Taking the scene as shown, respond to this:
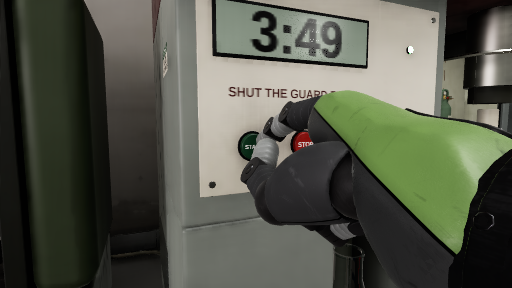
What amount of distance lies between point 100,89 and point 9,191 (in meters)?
0.180

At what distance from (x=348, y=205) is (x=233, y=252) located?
17.8 centimetres

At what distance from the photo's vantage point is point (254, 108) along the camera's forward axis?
235mm

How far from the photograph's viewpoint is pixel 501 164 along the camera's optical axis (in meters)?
0.053

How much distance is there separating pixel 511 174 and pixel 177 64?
205 millimetres

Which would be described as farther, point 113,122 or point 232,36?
point 113,122

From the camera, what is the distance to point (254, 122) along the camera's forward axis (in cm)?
23.6

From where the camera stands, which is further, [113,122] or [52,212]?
[113,122]

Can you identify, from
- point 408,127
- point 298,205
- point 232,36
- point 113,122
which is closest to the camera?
point 408,127

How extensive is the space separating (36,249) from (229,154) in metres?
0.247

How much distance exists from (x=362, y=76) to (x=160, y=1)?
25.4 centimetres

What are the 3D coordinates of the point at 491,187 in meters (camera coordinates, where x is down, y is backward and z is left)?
(0.007, -0.048, -0.040)

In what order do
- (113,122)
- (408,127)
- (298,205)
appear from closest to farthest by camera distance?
(408,127), (298,205), (113,122)

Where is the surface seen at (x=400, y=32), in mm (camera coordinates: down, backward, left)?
(-116, -290, -150)

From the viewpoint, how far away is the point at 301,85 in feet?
0.820

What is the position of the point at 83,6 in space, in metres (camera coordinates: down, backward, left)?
(-0.152, -0.308, 0.191)

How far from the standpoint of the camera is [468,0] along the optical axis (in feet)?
1.108

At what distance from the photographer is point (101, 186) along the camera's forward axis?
0.379 metres

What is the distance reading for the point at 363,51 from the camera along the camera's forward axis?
271mm

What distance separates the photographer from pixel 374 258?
1.364 ft

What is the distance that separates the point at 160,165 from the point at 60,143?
17.4 centimetres

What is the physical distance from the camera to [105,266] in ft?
1.452

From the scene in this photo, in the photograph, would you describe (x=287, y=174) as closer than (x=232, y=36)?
Yes
